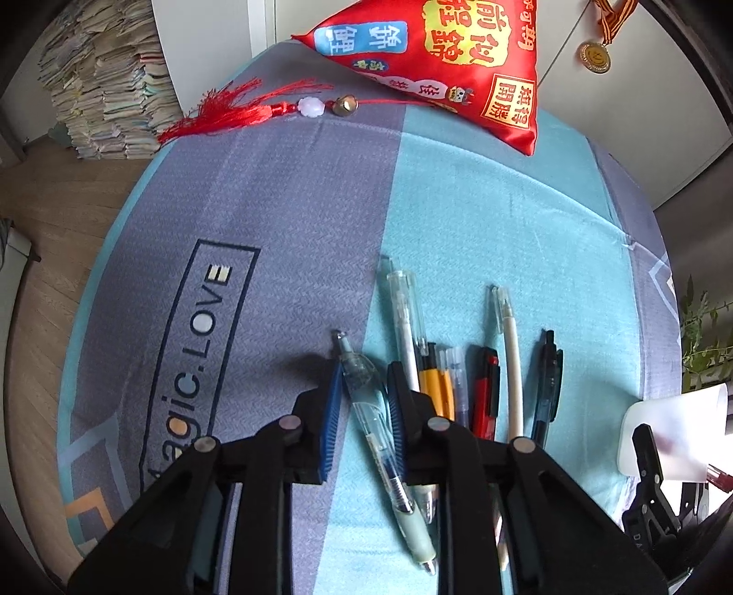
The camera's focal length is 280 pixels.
How far is the spot at pixel [544, 286] from me, looking through this camera?
(A) 7.5cm (B) 15.8cm
-> (B)
How far off is the spot at pixel [146, 305] from whoever took this picture?
(A) 11.6cm (B) 5.8cm
-> (A)
The spot at pixel [479, 220] further away than the spot at pixel [380, 535]?
(A) No (B) Yes
-> (B)
